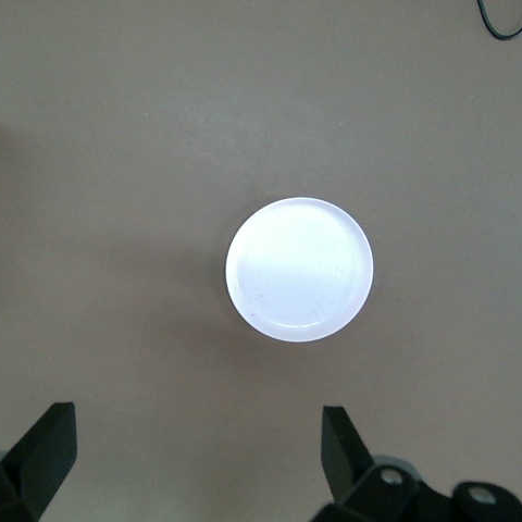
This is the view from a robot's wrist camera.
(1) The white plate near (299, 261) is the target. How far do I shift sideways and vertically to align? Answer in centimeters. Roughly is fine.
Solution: You'd go 10 centimetres right and 2 centimetres up.
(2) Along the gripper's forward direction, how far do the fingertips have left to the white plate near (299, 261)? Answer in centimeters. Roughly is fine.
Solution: Roughly 38 centimetres ahead of the tips.
